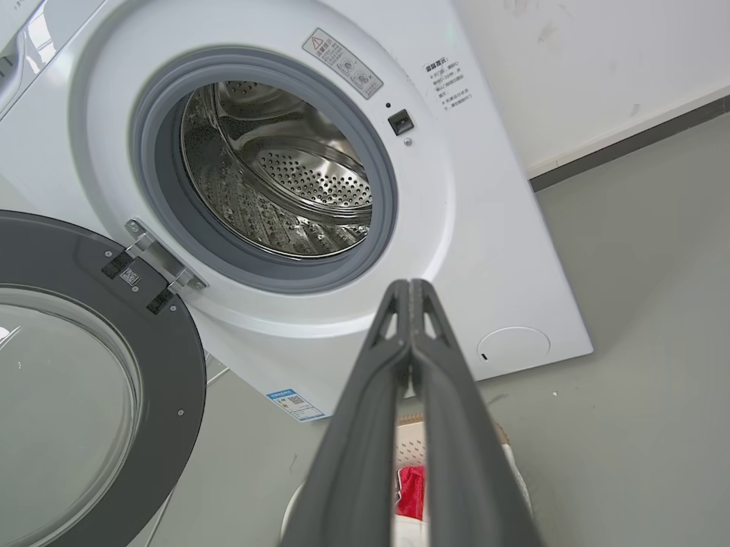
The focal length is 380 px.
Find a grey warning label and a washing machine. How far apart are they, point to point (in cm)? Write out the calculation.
Grey warning label: pixel (343, 62), depth: about 37.9 cm
Washing machine: pixel (505, 251), depth: about 48.3 cm
Gap across the image: about 26.6 cm
Depth gap = 48.3 - 37.9 = 10.4 cm
Straight-line distance = sqrt(gap across the image^2 + depth gap^2) = sqrt(26.6^2 + 10.4^2) = 28.6 cm
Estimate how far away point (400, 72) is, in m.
0.376
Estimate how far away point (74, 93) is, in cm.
41.7
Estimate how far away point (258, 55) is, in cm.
38.2
